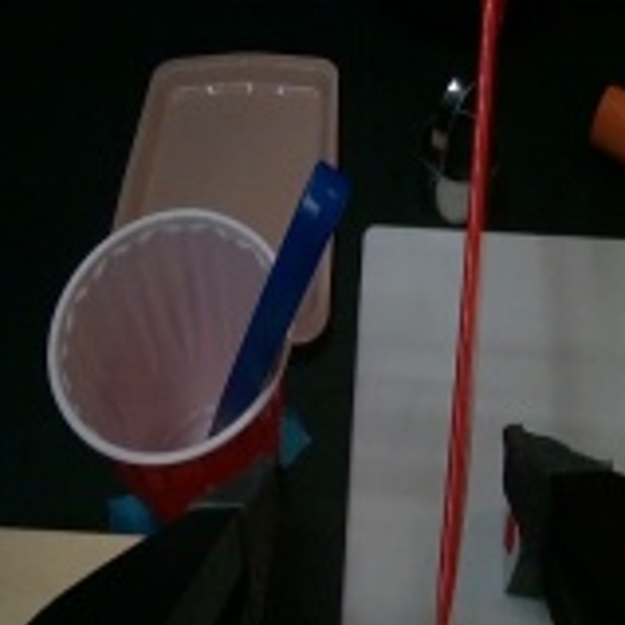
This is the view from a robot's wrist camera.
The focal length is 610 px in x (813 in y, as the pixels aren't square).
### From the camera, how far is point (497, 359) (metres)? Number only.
0.401

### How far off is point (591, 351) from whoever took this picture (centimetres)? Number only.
39.8

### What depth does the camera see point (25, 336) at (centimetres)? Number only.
44.8

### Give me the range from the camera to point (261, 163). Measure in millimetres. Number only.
517

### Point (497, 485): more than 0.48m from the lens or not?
No.

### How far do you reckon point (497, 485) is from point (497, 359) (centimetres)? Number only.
7.2

